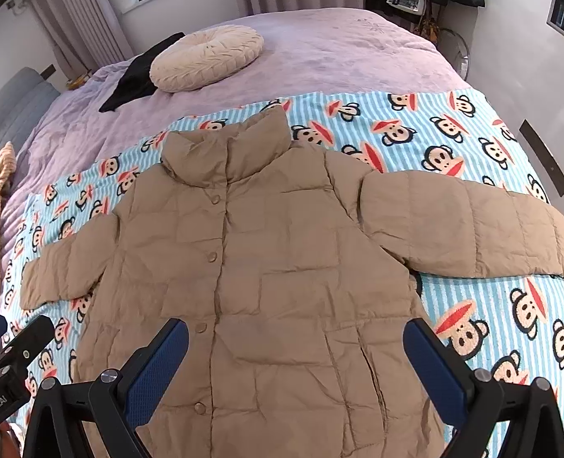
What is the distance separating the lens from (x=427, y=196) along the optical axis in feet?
1.083

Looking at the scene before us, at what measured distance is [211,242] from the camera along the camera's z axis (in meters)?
0.366

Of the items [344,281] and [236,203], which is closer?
[344,281]

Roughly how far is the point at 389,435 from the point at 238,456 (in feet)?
0.564

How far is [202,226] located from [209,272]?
7.9 centimetres

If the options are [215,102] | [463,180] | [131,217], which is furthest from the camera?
[215,102]

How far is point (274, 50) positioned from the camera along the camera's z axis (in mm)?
664

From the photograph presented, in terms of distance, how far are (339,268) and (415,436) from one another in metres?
0.232

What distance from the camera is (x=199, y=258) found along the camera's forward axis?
0.354 metres

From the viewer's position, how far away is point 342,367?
24.3cm

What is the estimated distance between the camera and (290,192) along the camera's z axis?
1.236 feet

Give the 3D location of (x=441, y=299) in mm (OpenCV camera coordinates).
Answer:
(211, 90, 280)

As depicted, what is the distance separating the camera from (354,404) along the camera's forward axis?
217 millimetres

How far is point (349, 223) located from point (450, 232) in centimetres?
14.3

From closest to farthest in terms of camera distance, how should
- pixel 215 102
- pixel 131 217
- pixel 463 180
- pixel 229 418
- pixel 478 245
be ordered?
pixel 229 418, pixel 478 245, pixel 463 180, pixel 131 217, pixel 215 102

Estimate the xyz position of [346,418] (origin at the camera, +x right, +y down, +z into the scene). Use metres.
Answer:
(0.066, 0.199, 0.210)

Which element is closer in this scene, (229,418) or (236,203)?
(229,418)

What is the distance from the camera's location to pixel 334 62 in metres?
0.593

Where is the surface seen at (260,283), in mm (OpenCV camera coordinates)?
(-28, 69, 319)

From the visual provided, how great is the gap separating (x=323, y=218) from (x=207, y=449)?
13.25 inches

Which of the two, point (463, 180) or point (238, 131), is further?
point (238, 131)

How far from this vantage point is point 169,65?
0.574m

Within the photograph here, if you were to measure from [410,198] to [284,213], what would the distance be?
18.4 cm
